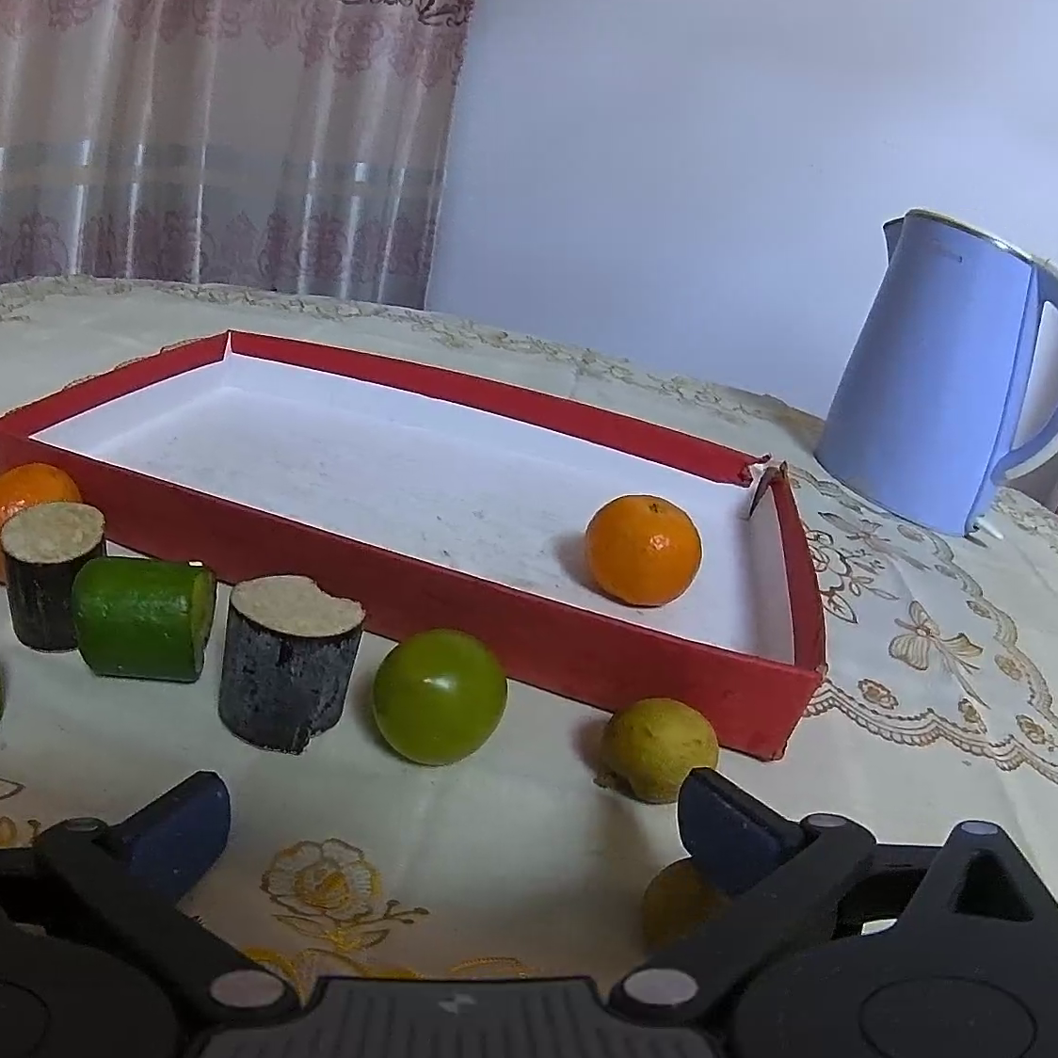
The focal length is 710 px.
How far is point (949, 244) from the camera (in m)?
0.353
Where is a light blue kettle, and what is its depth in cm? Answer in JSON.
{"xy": [923, 418], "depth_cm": 40.9}
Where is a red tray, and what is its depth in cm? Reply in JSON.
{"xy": [438, 498], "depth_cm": 30.5}
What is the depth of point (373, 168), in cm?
113.8
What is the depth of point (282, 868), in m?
0.144
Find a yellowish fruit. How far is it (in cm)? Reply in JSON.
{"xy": [657, 741], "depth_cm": 16.8}
